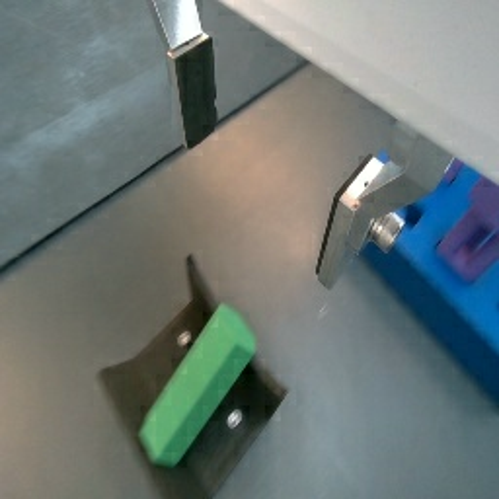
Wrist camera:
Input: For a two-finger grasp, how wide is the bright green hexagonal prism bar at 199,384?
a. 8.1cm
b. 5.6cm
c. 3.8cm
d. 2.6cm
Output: c
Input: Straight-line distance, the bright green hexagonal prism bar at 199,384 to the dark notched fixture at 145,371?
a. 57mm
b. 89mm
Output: b
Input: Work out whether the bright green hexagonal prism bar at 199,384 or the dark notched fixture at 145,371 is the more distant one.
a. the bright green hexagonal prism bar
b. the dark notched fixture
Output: b
